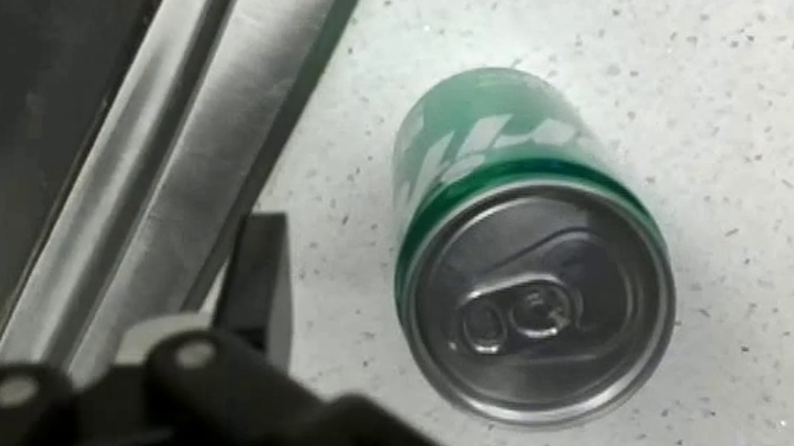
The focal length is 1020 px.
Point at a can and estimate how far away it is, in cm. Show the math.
Position in the image: (532, 269)
Endpoints: (399, 248), (664, 245)
Apparent span = √((664 − 399)² + (248 − 245)²) = 265 px
Actual span ≈ 5.5 cm
Distance = focal length × actual span ÷ apparent span = 1020 × 5.5 ÷ 265 = 21.2 cm
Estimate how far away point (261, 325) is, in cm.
12.6
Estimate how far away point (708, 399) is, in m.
0.35
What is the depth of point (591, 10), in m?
0.31
